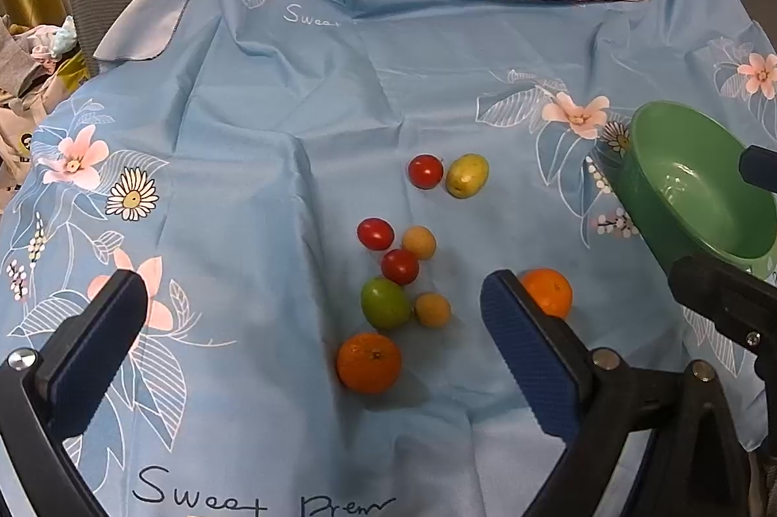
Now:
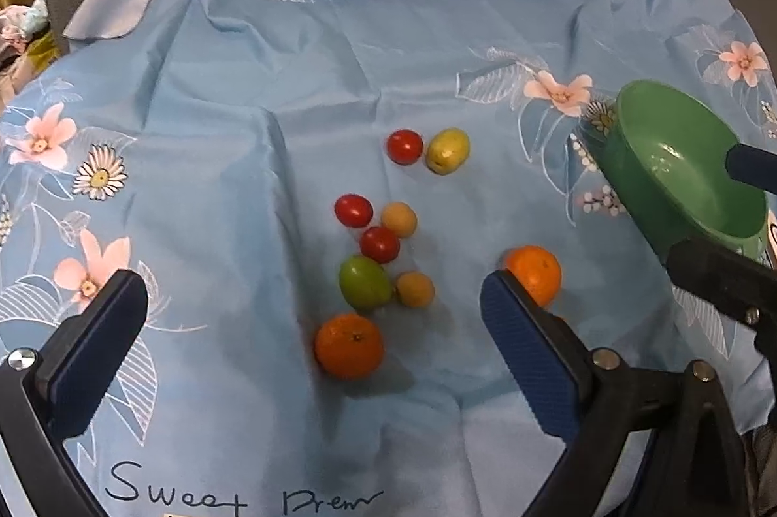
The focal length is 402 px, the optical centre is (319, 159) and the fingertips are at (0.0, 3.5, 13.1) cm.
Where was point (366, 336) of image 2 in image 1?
[385, 354]
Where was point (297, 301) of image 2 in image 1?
[321, 321]
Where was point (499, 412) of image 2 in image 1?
[509, 426]
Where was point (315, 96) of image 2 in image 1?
[342, 123]
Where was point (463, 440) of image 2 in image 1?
[474, 452]
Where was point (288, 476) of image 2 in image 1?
[311, 481]
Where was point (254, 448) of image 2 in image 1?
[279, 455]
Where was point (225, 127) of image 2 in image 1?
[252, 152]
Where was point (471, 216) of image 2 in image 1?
[488, 239]
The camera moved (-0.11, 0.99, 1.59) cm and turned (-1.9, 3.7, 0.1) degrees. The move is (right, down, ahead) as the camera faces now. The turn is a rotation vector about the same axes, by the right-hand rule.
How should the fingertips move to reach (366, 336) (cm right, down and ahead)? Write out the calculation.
Same point in image 1: (385, 354)
Lens distortion: too large to triangulate
Depth: about 21.7 cm
Right of the camera: about 2.8 cm
Down from the camera: about 10.4 cm
Offset = (right, down, depth) - fingertips = (2.8, 10.4, 21.7) - (0.0, 3.5, 13.1) = (2.8, 6.9, 8.6) cm
Between the fingers? no
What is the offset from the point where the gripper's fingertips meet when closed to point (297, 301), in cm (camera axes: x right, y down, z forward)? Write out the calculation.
Same point in image 1: (321, 321)
Lens distortion: small
Corrected for the turn = (321, 321) rotated by (1.9, -3.7, -0.1) degrees = (295, 306)
Disparity in y = 306 - 301 = 5 px, too small to triangulate
Depth: about 23.8 cm
Right of the camera: about -1.4 cm
Down from the camera: about 8.8 cm
Offset = (right, down, depth) - fingertips = (-1.4, 8.8, 23.8) - (0.0, 3.5, 13.1) = (-1.4, 5.3, 10.7) cm
Between the fingers? no
